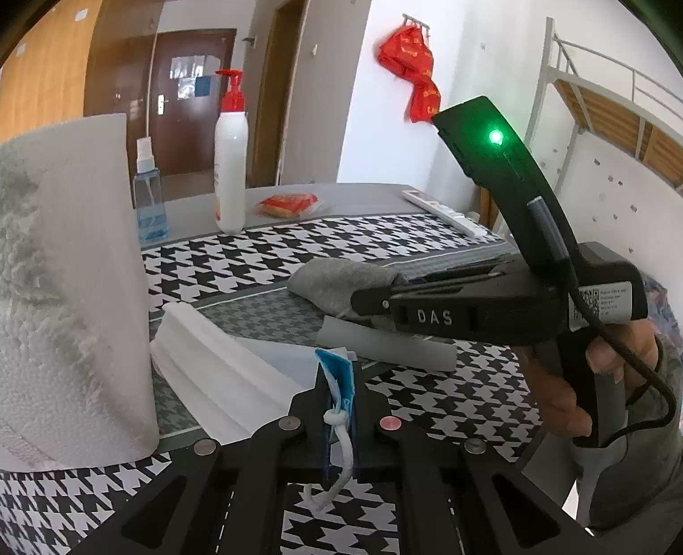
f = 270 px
the surface at (x=120, y=263) observed depth (m): 0.123
the surface at (x=252, y=210) vs the blue face mask seen at (x=336, y=381) nearer: blue face mask seen at (x=336, y=381)
estimated depth of the surface at (x=392, y=161) (m): 1.506
the white foam strip seen at (x=394, y=345) depth (m): 0.195
